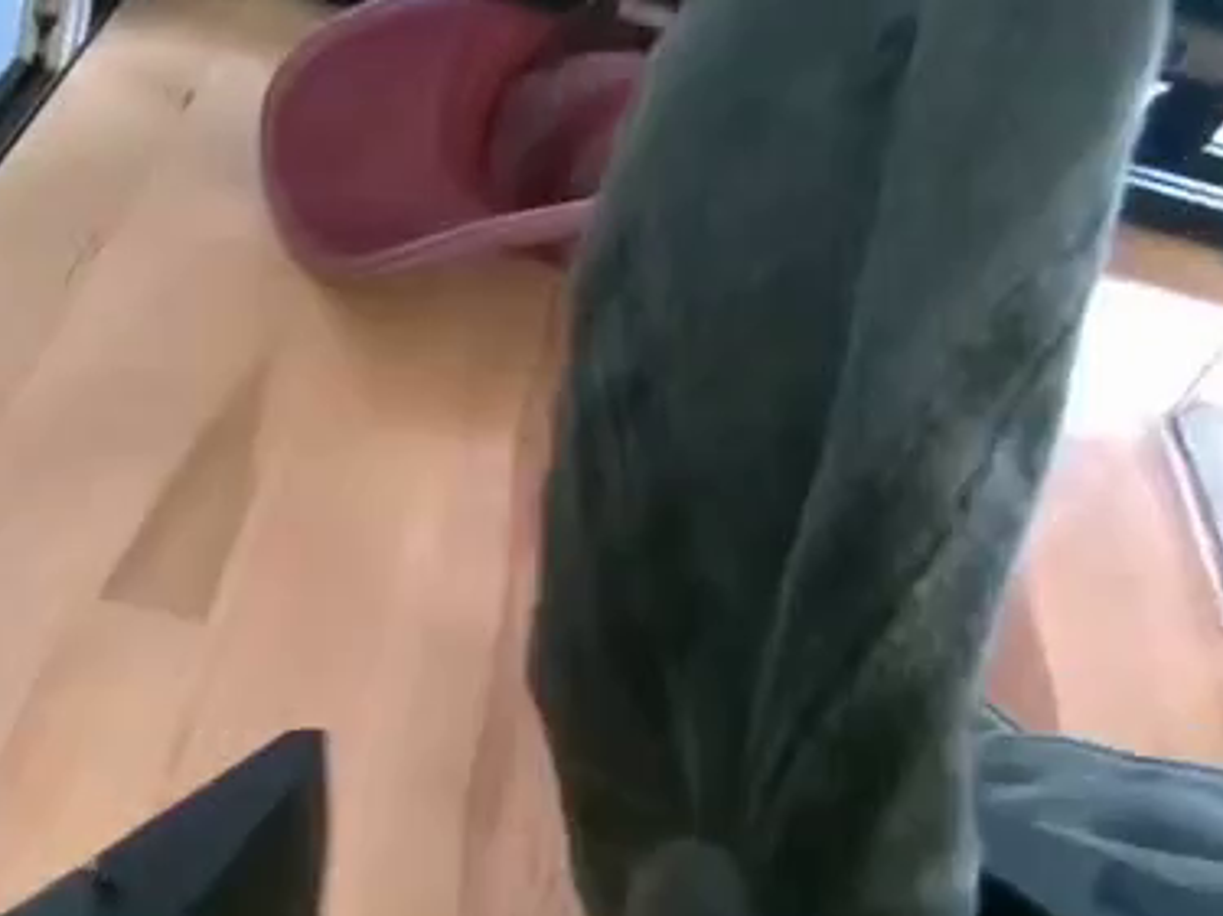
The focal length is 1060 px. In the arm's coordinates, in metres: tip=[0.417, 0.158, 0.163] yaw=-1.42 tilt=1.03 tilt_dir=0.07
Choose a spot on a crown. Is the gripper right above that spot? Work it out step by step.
Crown: at (849, 490)
Spot straight below the gripper: (574, 771)
Offset right in the picture ≈ 0.010 m
Offset up in the picture ≈ -0.002 m
Picture right, in the arm's axes = (cos(yaw), sin(yaw)) = (cos(-1.42), sin(-1.42)) = (0.150, -0.989)
Picture up, in the arm's axes = (-sin(yaw), cos(yaw)) = (0.989, 0.150)
Move = offset right · picture right + offset up · picture up = 0.010 · (0.150, -0.989) + (-0.002) · (0.989, 0.150) = (0.000, -0.010) m
Goal = tip + move = (0.417, 0.158) + (0.000, -0.010) = (0.417, 0.148) m
Length of the move = √(0.000² + (-0.010)²) = 0.010 m
Lined up (within 0.02 m)? 0.010 < 0.02, so yes
